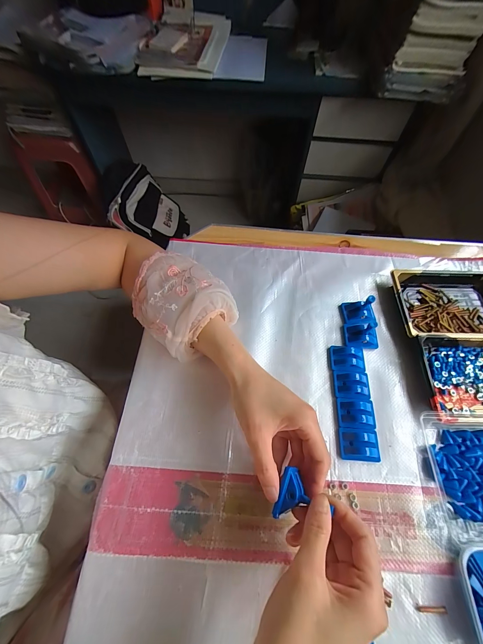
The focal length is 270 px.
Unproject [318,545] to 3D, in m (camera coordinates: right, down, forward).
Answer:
(0.058, 0.168, 0.203)

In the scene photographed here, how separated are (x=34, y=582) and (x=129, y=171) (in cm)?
133.3

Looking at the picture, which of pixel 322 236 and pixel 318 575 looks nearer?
pixel 318 575

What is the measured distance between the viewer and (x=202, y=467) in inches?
11.74

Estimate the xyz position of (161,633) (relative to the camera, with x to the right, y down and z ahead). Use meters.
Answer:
(-0.070, 0.275, 0.238)

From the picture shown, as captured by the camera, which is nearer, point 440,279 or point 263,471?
point 263,471

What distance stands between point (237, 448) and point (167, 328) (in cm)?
15.8

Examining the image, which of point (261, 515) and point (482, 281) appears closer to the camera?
point (261, 515)

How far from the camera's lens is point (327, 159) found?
1.023 m

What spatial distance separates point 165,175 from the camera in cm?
154.0

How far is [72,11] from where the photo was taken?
840 mm

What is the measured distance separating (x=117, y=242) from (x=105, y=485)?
0.284 m

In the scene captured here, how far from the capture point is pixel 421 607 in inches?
9.97

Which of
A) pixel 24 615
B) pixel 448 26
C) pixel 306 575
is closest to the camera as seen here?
pixel 306 575

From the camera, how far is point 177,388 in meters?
0.334

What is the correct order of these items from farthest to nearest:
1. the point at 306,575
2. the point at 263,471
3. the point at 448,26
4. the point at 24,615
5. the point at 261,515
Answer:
the point at 448,26 → the point at 24,615 → the point at 261,515 → the point at 263,471 → the point at 306,575

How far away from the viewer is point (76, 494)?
373mm

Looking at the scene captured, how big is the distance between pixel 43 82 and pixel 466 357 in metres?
1.417

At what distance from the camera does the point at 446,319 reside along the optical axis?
1.274 ft

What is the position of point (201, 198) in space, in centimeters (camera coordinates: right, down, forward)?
(-24.4, -76.2, 166.5)

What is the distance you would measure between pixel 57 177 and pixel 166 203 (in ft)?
1.604

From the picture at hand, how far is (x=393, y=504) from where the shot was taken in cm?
28.8

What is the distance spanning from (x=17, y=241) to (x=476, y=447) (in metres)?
0.544
